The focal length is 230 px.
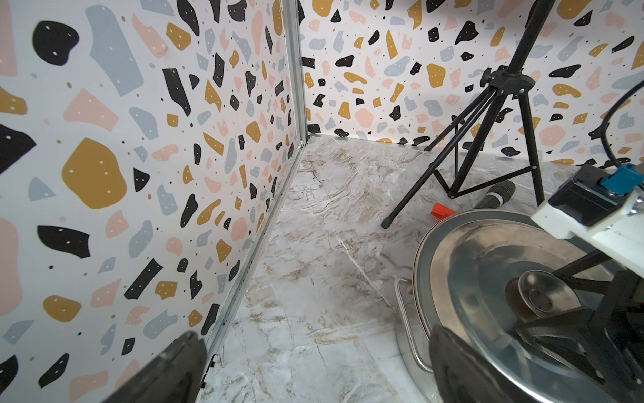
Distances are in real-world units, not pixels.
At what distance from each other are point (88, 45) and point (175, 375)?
30.5 cm

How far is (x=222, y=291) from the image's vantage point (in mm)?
483

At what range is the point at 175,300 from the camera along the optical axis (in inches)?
14.20

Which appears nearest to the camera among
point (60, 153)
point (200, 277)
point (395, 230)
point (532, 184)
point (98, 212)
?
point (60, 153)

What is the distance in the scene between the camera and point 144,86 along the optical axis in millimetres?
280

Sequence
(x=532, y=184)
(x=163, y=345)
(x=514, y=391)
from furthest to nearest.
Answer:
(x=532, y=184)
(x=163, y=345)
(x=514, y=391)

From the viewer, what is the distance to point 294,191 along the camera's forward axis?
24.26 inches

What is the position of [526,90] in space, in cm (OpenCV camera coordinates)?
(33.6, -17.0, 39.4)

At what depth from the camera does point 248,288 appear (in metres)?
0.457

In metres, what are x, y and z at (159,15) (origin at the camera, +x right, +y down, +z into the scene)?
(-0.200, -0.213, 0.288)

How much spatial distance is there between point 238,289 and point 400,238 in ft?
1.226

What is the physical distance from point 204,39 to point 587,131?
89.2 cm

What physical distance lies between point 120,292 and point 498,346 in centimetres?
42.4

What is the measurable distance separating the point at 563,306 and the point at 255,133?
1.793 feet

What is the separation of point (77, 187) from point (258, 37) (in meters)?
0.417

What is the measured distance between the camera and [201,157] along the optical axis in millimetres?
380

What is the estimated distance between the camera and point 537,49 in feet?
1.713

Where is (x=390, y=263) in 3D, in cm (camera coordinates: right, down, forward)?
(14.3, 12.3, 48.4)

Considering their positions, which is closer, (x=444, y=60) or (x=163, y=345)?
(x=163, y=345)

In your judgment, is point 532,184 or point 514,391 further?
point 532,184

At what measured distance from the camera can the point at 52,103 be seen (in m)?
0.204

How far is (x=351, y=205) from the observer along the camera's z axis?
0.579m

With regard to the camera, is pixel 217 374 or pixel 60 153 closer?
pixel 60 153
